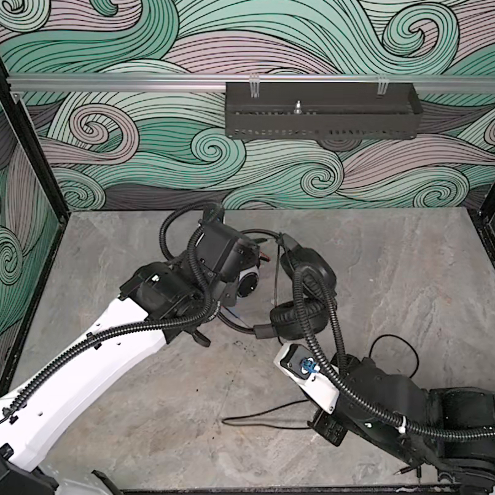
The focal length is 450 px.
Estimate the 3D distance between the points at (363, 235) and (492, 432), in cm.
80.5
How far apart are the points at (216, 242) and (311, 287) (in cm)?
23.0
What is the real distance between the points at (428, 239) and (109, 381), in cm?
97.9
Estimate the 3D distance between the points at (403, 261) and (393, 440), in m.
0.752
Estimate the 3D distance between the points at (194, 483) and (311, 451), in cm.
22.2
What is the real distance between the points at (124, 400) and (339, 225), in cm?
69.7
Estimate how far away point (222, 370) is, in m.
0.947
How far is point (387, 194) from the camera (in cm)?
125.8
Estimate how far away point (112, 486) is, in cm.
66.4
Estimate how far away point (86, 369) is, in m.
0.443
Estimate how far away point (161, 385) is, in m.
0.920
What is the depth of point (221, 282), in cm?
56.1
